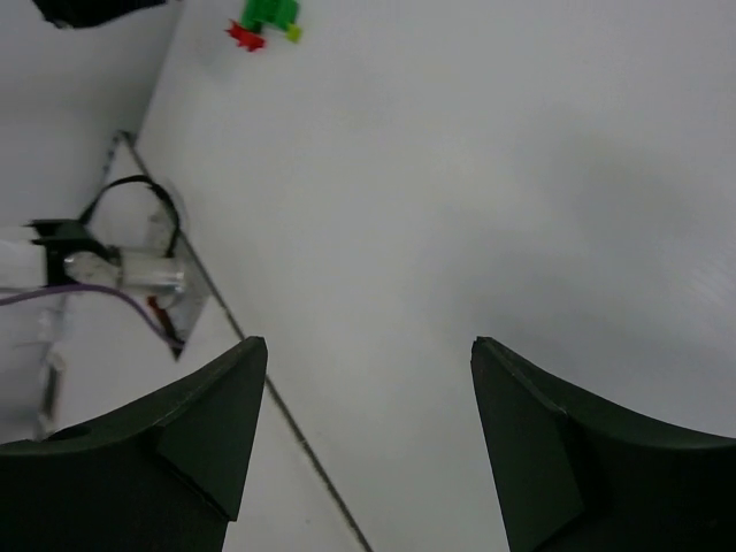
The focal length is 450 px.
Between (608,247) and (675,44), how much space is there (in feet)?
0.402

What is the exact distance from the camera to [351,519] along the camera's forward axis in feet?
1.340

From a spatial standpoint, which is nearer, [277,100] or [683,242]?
[683,242]

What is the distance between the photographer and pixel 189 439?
0.291 feet

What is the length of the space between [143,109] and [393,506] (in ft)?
2.564

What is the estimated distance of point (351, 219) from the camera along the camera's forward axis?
42.2cm

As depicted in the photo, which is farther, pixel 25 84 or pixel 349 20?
pixel 25 84

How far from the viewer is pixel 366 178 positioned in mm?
412

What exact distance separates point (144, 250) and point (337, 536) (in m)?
0.436

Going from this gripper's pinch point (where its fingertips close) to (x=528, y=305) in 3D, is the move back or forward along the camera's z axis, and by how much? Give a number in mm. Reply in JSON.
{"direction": "forward", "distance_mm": 163}

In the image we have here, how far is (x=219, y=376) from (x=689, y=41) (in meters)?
0.308

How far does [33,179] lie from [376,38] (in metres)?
0.703

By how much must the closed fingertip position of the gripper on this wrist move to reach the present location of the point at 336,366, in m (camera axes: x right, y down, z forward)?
(-0.035, 0.058, 0.278)

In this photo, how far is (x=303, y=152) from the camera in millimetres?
471

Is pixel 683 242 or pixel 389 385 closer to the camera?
pixel 683 242

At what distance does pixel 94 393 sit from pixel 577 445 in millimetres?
926

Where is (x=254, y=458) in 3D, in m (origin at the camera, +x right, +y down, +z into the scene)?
(-0.134, 0.195, 0.497)

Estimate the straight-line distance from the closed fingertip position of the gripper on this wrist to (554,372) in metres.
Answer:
0.196

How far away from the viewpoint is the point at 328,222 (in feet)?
1.449

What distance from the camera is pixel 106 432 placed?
0.244 feet

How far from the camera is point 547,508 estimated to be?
0.088 m

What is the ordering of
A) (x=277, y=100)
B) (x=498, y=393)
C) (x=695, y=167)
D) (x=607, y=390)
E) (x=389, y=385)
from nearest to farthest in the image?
(x=498, y=393) → (x=695, y=167) → (x=607, y=390) → (x=389, y=385) → (x=277, y=100)

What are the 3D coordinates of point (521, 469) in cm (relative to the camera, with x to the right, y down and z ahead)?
(3.3, 4.3, 10.3)

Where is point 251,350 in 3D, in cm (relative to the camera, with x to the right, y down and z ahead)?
(-3.7, 2.0, 13.3)

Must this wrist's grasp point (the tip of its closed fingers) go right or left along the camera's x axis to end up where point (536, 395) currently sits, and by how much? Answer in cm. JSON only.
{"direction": "right", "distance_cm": 3.6}

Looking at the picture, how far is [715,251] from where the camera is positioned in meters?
0.246

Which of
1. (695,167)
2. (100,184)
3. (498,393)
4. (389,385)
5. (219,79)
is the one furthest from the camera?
(100,184)
